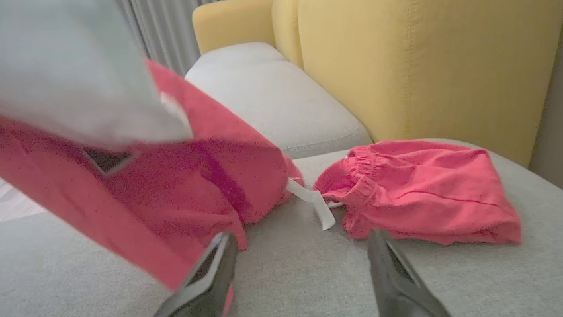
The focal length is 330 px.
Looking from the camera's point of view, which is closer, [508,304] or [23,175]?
[23,175]

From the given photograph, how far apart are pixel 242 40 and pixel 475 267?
2.808 metres

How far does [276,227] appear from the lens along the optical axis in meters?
0.322

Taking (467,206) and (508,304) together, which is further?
(467,206)

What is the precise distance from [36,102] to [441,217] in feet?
0.891

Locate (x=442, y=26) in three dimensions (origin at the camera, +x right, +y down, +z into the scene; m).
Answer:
(0.260, -0.211, 0.546)

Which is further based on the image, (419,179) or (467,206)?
(419,179)

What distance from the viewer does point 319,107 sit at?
0.800 meters

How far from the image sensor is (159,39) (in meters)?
3.638

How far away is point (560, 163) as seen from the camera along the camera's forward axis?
613mm

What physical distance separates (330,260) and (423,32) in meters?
0.450

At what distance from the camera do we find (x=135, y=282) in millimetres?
279

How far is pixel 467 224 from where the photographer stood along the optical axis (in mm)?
249

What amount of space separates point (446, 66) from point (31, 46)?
579mm

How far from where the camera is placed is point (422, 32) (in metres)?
0.556

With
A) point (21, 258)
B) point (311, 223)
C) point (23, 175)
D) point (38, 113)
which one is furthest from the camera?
point (21, 258)

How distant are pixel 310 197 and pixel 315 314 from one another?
12.4 cm

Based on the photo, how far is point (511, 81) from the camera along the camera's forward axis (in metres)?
0.591

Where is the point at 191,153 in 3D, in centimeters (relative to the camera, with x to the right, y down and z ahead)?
(-7.4, -0.4, 27.5)

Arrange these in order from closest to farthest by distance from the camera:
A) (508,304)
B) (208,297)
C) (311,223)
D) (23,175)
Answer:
(208,297) → (23,175) → (508,304) → (311,223)

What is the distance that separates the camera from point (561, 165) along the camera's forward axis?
611 millimetres

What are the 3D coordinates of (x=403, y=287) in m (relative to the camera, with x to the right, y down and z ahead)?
(0.031, 0.033, 0.078)
